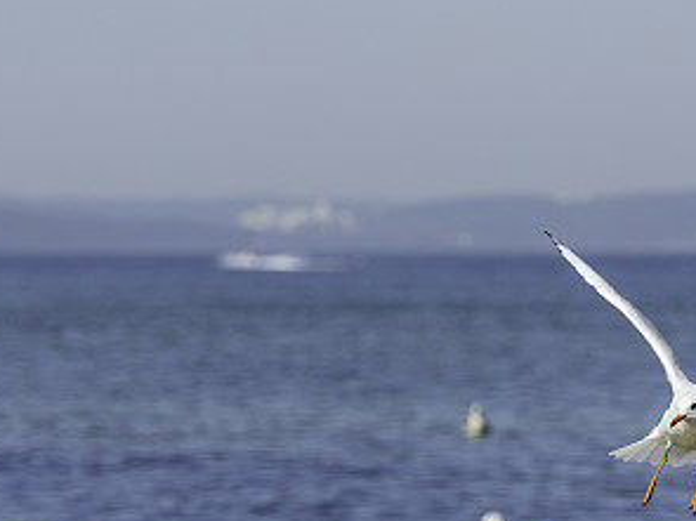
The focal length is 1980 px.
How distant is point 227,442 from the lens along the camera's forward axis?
4789cm

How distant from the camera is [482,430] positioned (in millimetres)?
49582

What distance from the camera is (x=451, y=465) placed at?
4361 cm

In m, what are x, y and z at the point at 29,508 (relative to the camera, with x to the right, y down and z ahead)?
(-5.79, 4.50, 35.86)

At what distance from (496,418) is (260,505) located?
888 inches

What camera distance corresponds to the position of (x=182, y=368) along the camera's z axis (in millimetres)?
77436

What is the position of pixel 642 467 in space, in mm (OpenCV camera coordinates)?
(6536, 4599, 43570)

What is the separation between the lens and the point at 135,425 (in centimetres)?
5273

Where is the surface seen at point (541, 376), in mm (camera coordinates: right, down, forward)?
(7526, 4497, 76698)

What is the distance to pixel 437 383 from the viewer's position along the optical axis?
70.1 meters

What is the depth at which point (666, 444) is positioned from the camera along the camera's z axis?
37.2 feet

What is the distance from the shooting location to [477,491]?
38.8 metres

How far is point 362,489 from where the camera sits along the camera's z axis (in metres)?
38.3
